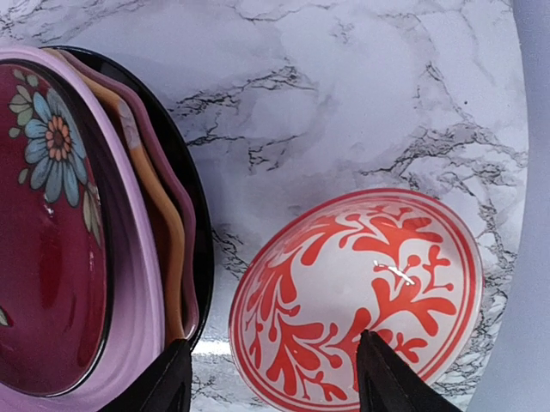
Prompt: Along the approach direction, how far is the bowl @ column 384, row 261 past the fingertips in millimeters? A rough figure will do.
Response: about 52 mm

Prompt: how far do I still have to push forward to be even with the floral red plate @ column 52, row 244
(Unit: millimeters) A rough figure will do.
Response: about 18 mm

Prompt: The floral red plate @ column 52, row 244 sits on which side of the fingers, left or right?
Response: left

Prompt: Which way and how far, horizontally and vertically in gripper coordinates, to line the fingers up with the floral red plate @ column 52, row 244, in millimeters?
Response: left: 89 mm, then up: 30 mm

